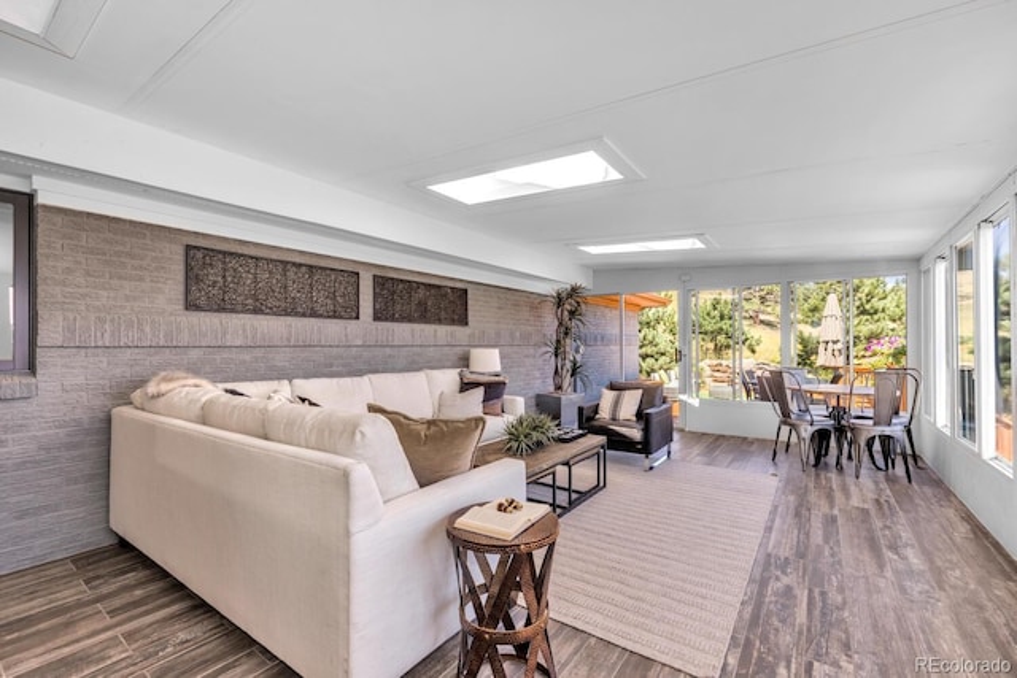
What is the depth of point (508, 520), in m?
1.846
